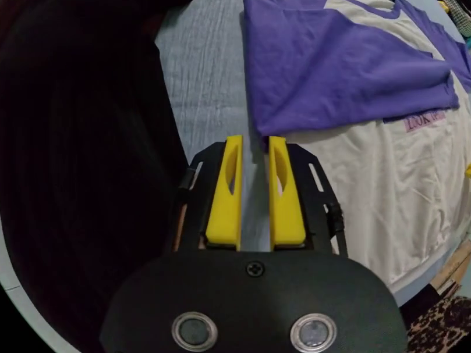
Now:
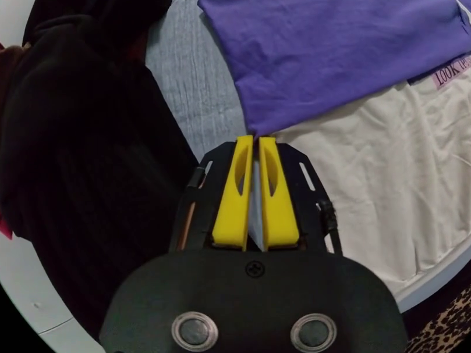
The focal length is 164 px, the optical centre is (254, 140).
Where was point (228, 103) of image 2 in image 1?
[227, 102]
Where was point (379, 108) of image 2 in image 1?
[359, 136]
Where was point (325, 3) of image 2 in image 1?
[332, 40]
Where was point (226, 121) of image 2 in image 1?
[221, 117]
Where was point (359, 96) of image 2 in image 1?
[348, 122]
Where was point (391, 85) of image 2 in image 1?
[372, 119]
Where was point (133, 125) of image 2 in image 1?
[132, 94]
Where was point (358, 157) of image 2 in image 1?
[332, 174]
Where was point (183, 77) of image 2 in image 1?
[189, 66]
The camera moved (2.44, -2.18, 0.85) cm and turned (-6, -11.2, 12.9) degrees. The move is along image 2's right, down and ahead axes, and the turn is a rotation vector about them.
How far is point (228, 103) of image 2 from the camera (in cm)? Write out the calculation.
Match in image 1: (227, 102)
Lens distortion: small
Without the rotation = (227, 102) rotated by (6, 11.2, -12.9) degrees = (249, 88)
Disparity in x = 249 - 228 = 21 px
Pixels from centre = 249 - 254 = -5 px
Depth = (focal length × move right - pixels from centre × move ahead) / disparity = (164 × 2.44 - (-5) × 0.85) / 21 = (400.16 - (-4.25)) / 21 = 404.41 / 21 = 19.3 cm
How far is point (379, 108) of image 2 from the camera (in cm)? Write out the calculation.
Match in image 1: (359, 136)
Lens distortion: too large to triangulate
Estimated depth ≈ 14.9 cm
